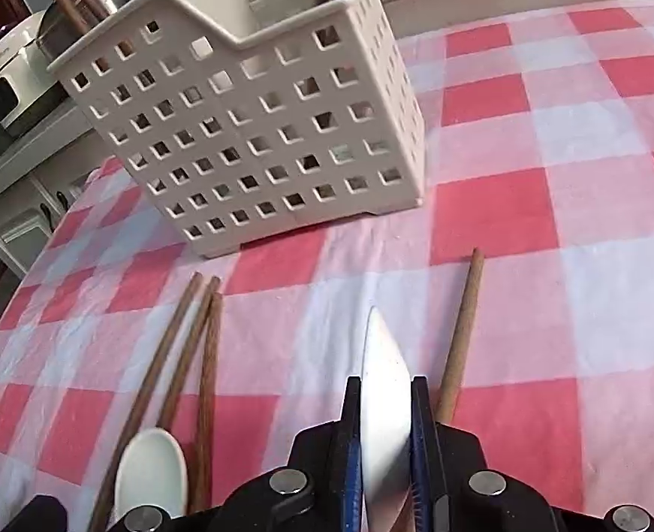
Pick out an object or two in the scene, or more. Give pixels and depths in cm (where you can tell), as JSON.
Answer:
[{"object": "white spoon", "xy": [382, 355]}, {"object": "lone chopstick", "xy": [457, 333], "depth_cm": 16.4}, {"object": "basket", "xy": [262, 122], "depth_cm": 19.9}]

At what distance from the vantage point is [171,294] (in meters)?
0.27

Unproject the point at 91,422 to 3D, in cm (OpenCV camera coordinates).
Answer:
(-13.4, 8.5, 22.5)

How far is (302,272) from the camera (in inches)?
9.01

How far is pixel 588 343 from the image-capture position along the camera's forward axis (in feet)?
0.45

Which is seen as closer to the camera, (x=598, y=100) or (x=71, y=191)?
(x=598, y=100)

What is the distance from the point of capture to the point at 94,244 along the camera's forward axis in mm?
398

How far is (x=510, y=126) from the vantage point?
0.24m

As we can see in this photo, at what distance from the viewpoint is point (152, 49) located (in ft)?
0.58

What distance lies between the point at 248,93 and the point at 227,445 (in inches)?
5.78

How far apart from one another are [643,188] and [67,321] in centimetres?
38.1

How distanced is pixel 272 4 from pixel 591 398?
0.24 meters

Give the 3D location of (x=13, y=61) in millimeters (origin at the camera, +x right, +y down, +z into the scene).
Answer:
(-699, -442, 771)

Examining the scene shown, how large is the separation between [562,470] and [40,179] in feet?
2.75

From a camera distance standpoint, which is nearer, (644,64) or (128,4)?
(128,4)

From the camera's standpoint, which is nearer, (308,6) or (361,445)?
(361,445)

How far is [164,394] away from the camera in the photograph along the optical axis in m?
0.21

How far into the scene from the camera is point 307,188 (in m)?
0.23
